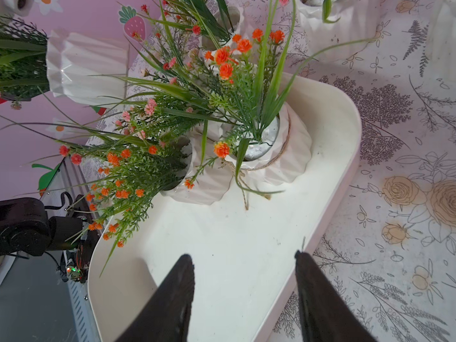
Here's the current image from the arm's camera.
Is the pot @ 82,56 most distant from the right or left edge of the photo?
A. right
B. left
A
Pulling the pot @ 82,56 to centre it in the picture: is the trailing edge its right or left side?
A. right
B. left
B
